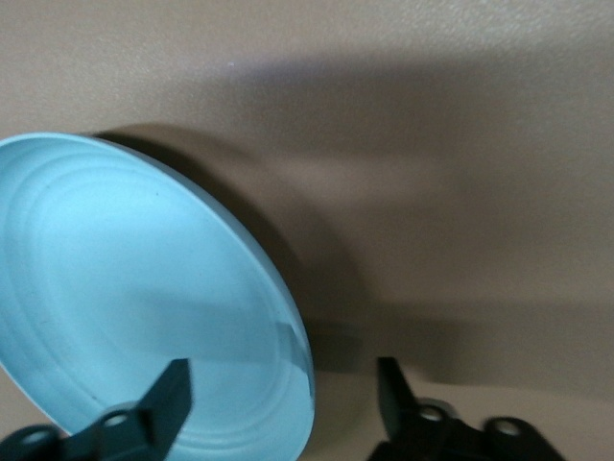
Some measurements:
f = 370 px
Which vertical way does the arm shift, in its camera's picture, to aim straight at the blue plate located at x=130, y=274?
Answer:
up
Is the target, the blue plate, left or right of where the fingers are?
Answer:
left
Would the blue plate remain out ahead of the end effector after it moves 5.4 cm forward? (yes/no)
Answer:
no
